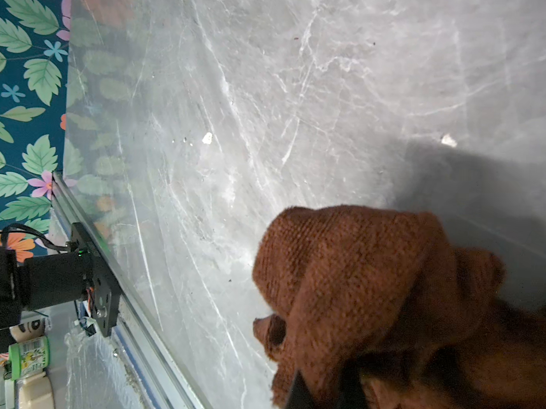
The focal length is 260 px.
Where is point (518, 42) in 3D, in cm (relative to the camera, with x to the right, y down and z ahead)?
(8.5, -5.3, 7.6)

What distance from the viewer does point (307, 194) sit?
147 millimetres

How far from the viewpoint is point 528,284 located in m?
0.078

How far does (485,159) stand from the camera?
0.085 meters

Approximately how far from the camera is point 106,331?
1.255 ft

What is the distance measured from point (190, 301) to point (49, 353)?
2.190 feet

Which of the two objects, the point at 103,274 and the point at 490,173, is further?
the point at 103,274

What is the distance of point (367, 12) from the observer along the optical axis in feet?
0.382

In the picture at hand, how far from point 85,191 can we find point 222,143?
0.384 m

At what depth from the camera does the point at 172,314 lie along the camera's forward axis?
0.898 feet

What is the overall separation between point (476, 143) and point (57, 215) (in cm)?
74.8

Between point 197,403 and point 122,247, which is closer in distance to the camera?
point 197,403

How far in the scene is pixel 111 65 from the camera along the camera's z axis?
379 mm

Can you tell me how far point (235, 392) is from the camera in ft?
0.669

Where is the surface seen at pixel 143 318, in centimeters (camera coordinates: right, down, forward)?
(-13.8, 11.7, 32.1)

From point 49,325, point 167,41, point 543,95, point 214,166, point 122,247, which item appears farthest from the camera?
point 49,325

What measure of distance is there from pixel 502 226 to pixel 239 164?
154mm

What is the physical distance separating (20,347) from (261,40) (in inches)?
33.39

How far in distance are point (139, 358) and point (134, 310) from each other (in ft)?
0.162

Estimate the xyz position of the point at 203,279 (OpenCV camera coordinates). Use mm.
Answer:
(-54, 58, 231)

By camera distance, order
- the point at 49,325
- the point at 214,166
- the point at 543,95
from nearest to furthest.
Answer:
the point at 543,95, the point at 214,166, the point at 49,325

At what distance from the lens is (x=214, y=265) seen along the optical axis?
8.59 inches

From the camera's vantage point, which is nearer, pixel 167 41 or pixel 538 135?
pixel 538 135
